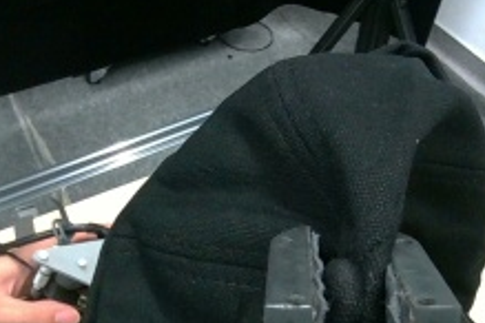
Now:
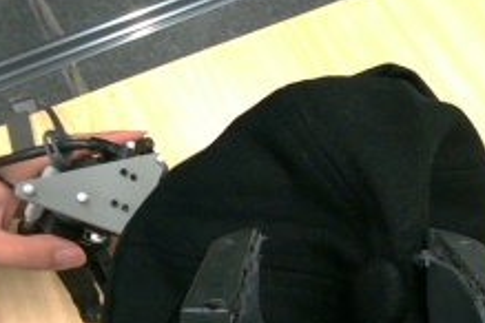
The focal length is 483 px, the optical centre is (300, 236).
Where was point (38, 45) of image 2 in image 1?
[31, 173]
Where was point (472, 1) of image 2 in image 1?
hidden
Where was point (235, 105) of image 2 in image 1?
hidden
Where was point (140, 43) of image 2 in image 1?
[123, 169]
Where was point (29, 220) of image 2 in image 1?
[37, 286]
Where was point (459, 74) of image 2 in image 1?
hidden
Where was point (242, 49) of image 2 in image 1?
hidden
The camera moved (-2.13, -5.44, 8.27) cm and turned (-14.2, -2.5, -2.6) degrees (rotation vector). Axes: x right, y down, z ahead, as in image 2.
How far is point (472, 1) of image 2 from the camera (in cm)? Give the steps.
Match in image 1: hidden, so can't triangulate
Estimated depth ≈ 52.1 cm
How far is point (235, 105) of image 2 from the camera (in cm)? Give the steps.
Match in image 1: hidden, so can't triangulate
Estimated depth ≈ 46.3 cm
